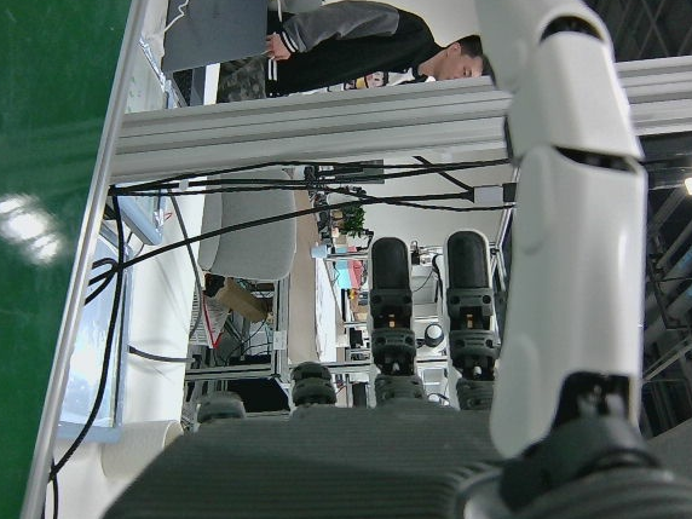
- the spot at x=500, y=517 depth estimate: 72 millimeters
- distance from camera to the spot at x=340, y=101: 486 millimeters
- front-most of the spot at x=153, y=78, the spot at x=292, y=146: The spot at x=292, y=146
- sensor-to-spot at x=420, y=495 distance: 76 millimeters
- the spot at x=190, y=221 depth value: 1227 millimeters
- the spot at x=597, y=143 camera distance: 75 millimeters
